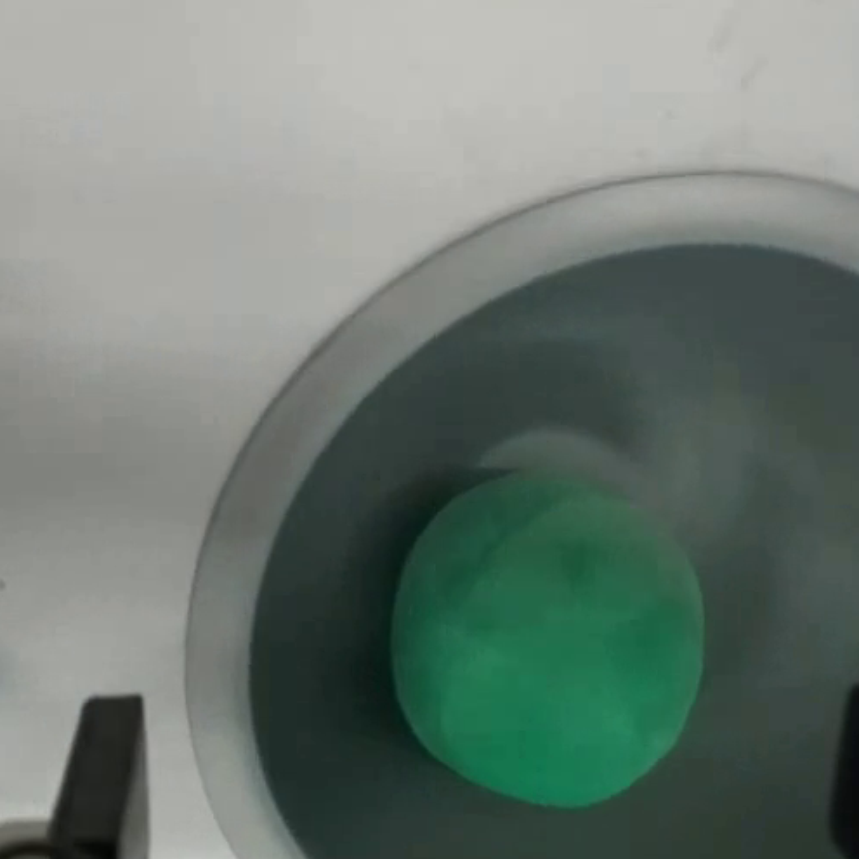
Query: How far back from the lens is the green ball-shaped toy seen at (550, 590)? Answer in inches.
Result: About 8.3 inches.
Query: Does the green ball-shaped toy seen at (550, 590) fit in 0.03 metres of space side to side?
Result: No.
